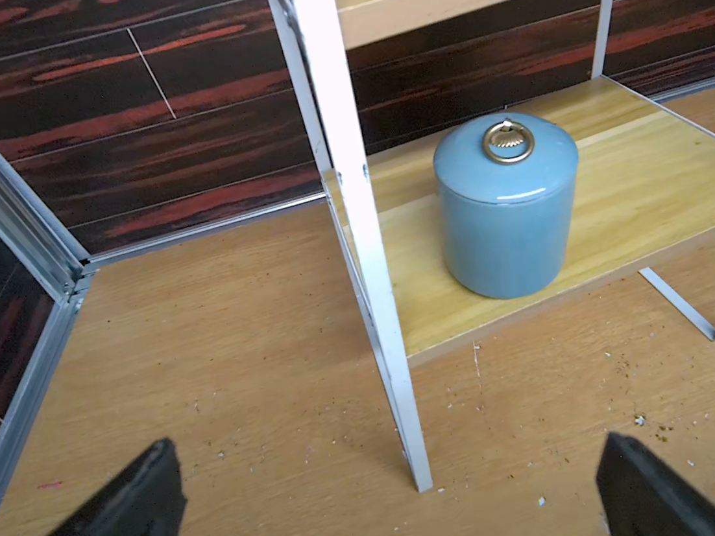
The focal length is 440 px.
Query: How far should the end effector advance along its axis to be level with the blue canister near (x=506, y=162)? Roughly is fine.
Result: 5 inches.
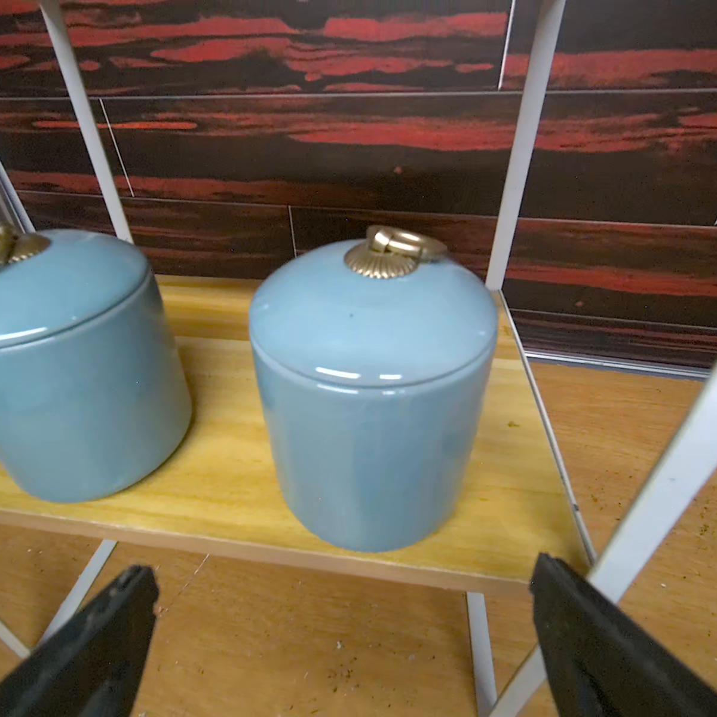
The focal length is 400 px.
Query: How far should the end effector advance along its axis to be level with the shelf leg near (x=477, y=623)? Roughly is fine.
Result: 4 inches.
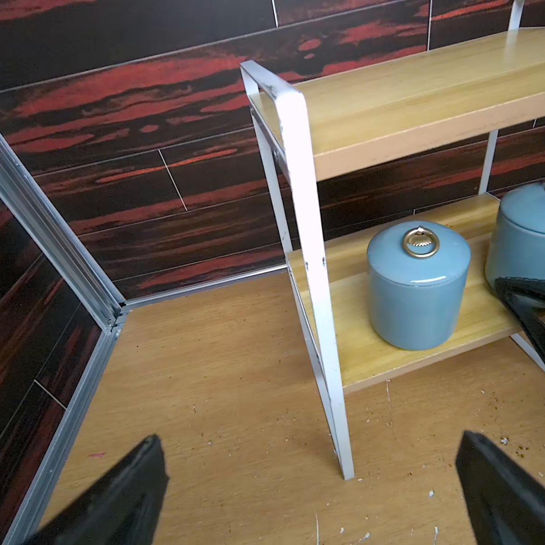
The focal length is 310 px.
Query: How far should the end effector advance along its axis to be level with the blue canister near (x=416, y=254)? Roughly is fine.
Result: 5 inches.
